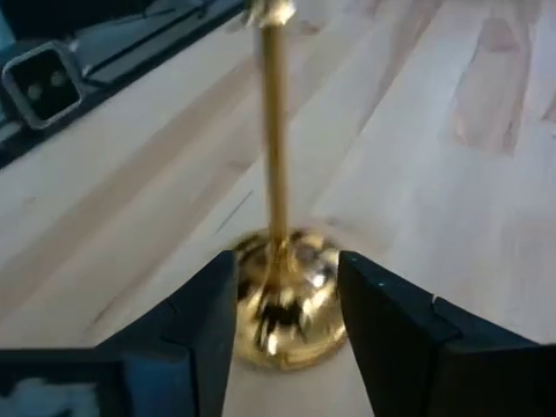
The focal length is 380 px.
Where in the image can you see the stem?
[273, 139]

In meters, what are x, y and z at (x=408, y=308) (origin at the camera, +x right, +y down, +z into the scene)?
(0.025, 0.019, 0.073)

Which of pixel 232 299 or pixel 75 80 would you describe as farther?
pixel 75 80

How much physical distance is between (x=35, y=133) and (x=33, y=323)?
14.5cm

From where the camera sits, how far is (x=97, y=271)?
17.4cm

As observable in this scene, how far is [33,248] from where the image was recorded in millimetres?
183

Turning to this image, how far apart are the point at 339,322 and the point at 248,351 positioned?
0.04 metres

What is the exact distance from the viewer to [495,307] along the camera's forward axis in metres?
0.16

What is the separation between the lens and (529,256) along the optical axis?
0.584 feet

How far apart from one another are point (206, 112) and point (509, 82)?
0.23 m

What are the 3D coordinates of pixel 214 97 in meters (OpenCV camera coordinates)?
(-0.048, -0.084, 0.284)

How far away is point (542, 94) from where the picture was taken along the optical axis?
0.28 metres

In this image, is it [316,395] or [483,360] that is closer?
[483,360]

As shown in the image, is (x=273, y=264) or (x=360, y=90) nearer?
(x=273, y=264)

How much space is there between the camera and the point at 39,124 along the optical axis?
24.1cm

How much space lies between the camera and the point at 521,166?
22.2 centimetres

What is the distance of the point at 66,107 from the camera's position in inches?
9.97

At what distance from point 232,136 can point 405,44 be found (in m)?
0.20
